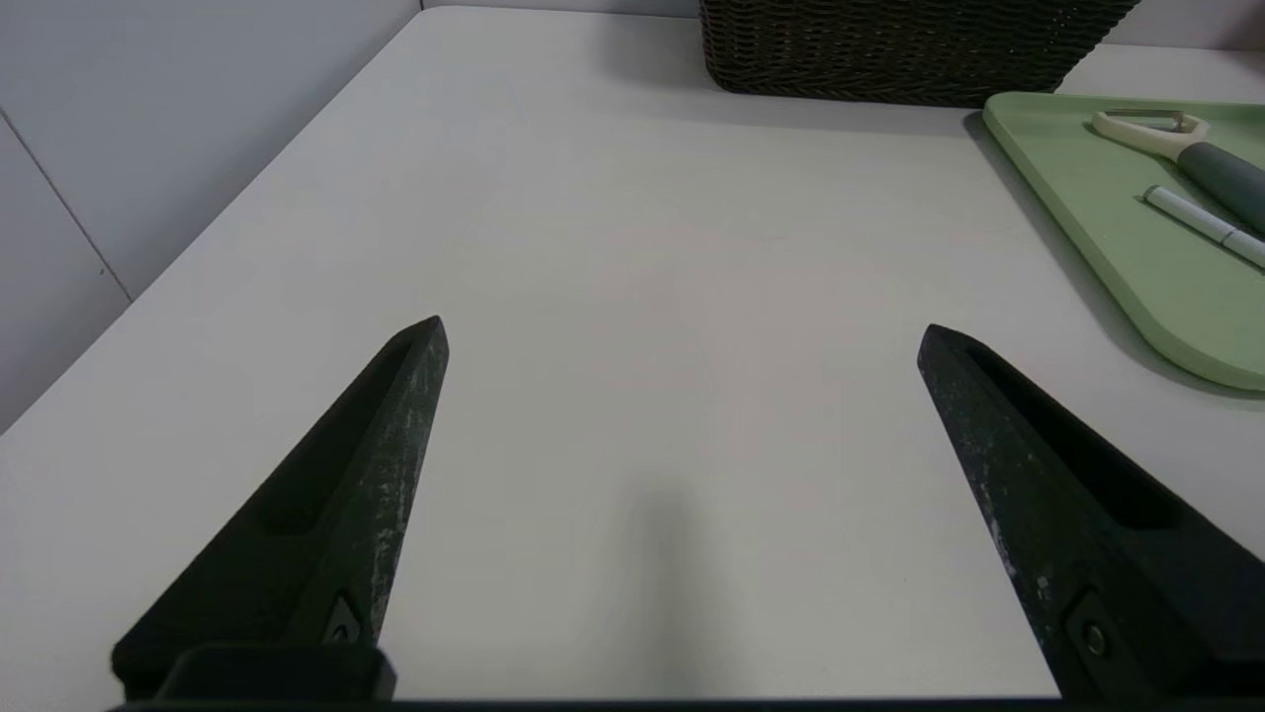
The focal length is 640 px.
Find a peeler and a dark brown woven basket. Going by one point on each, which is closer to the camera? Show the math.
Peeler: at (1227, 176), depth ≈ 34.2 cm
Dark brown woven basket: at (937, 52), depth ≈ 40.2 cm
Comparison: 34.2 < 40.2
Answer: peeler
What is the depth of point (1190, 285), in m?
0.293
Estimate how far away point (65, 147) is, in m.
0.249
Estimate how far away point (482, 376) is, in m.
0.240
